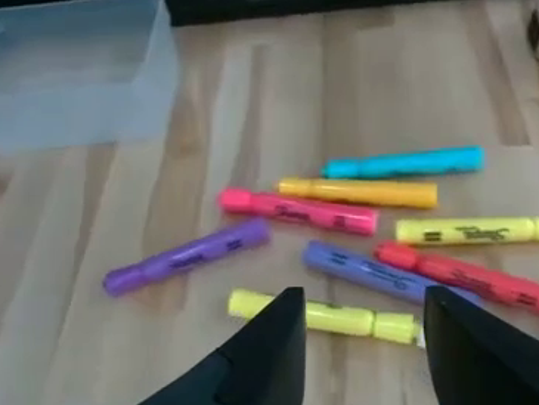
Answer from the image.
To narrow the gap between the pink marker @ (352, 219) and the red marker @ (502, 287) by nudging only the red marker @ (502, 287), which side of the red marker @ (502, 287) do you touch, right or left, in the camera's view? right
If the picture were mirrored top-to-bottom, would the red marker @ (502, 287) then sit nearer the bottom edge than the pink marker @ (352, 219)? no
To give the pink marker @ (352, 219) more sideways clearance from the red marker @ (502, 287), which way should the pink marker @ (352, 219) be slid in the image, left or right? left
